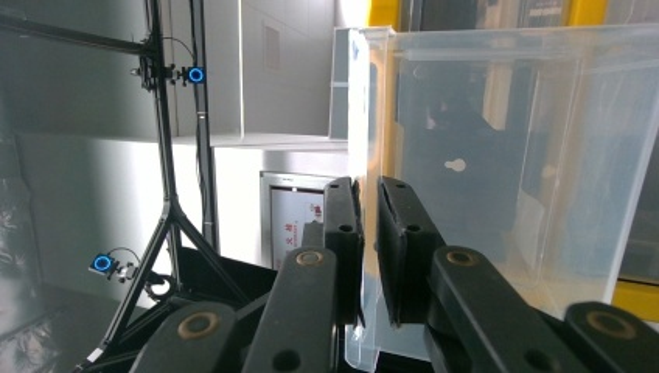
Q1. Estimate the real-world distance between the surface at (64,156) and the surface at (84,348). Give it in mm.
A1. From the surface at (64,156) to the surface at (84,348) it is 1328 mm.

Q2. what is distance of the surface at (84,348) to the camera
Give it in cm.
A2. The surface at (84,348) appears at a camera distance of 228.6 cm.

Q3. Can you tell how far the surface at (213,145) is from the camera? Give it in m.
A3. The estimated depth of the surface at (213,145) from the camera is 1.661 m.

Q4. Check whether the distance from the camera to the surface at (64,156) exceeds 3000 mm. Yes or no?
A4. No.

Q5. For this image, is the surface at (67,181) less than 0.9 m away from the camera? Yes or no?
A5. No.

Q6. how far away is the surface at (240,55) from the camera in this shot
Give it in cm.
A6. The surface at (240,55) is at a depth of 195.6 cm.

